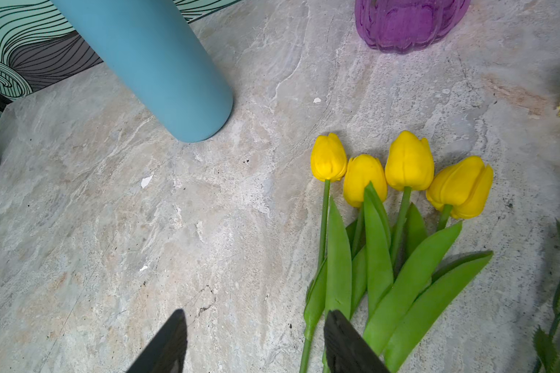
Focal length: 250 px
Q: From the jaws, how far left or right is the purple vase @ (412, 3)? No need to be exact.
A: 6 inches to the right to line up with the purple vase @ (412, 3).
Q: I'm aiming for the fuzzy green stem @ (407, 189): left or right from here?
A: Right, judging by the image.
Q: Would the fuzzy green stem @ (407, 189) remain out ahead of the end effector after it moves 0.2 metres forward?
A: No
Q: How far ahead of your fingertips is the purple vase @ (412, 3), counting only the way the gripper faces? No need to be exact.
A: Approx. 9 inches.
